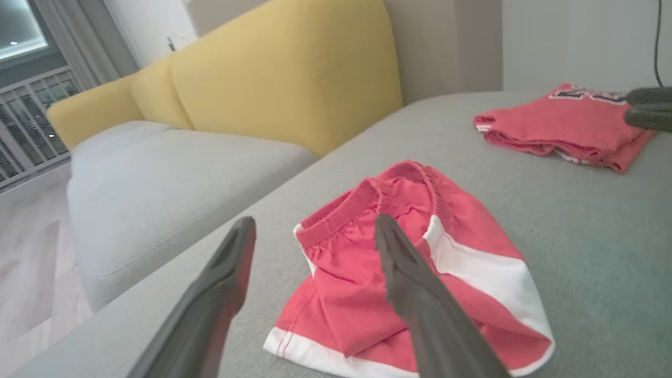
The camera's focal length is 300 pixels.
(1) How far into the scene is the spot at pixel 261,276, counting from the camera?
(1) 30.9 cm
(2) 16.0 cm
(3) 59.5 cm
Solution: (1)
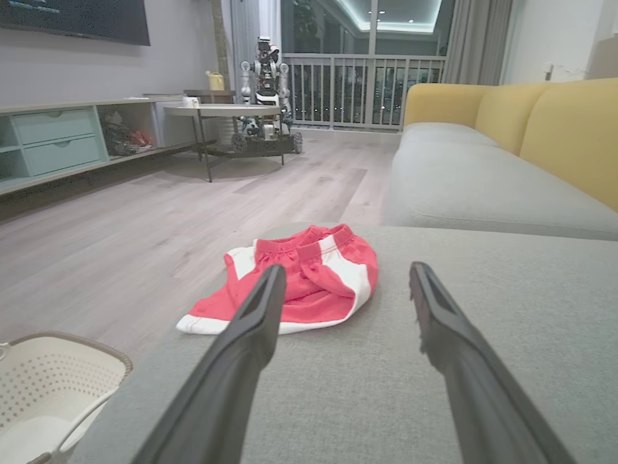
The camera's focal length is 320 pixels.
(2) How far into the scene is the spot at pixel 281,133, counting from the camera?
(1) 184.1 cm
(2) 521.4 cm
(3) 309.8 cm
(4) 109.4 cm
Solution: (3)
